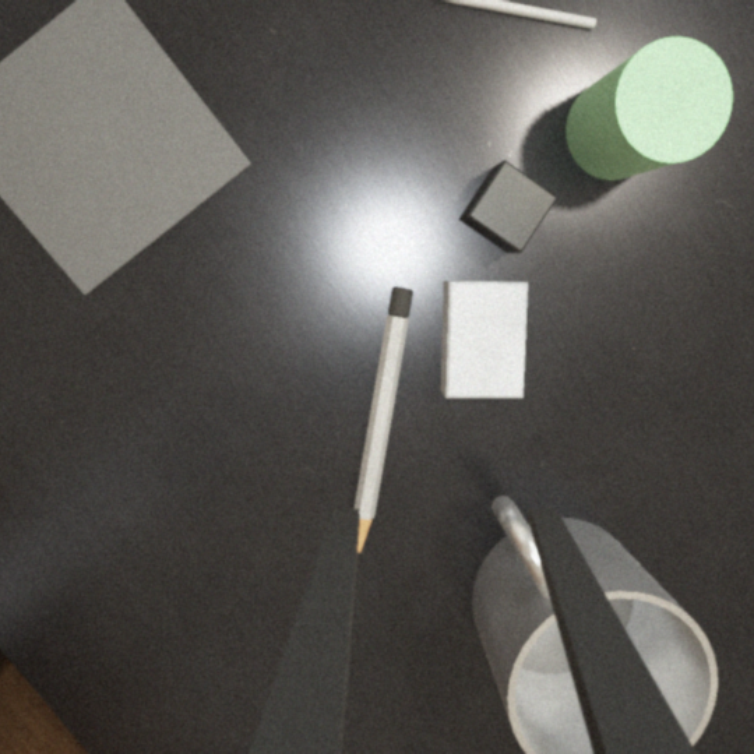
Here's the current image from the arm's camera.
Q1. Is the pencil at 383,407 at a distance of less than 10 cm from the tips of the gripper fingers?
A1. No.

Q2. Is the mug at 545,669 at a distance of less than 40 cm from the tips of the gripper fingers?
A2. Yes.

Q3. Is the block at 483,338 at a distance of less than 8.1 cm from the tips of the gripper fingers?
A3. No.

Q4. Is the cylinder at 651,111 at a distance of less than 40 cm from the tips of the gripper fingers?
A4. Yes.

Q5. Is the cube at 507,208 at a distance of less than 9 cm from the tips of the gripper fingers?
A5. No.

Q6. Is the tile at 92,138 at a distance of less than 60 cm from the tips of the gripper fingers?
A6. Yes.

